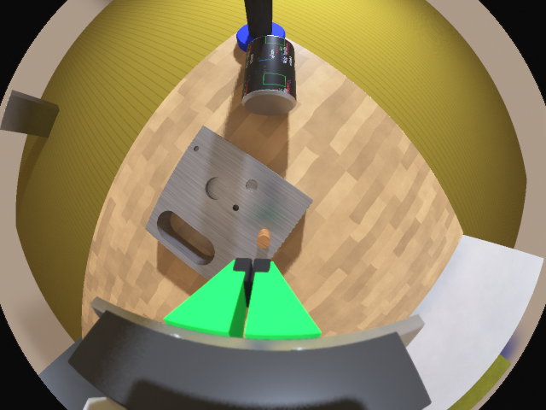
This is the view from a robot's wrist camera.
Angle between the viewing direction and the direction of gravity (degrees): 5
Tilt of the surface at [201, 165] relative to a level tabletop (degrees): 0
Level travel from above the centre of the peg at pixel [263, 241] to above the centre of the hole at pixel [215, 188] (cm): 8.6
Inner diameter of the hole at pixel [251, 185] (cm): 1.5
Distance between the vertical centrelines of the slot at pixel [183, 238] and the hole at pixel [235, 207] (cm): 8.8
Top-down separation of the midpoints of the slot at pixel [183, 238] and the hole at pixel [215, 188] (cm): 8.5
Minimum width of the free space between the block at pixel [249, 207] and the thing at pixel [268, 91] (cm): 5.2
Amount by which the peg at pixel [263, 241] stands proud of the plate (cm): 3.3
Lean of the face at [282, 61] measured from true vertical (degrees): 62
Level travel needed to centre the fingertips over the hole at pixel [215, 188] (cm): 7.6
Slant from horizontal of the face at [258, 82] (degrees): 20
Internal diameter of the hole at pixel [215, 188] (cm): 2.9
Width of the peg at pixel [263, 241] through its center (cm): 1.5
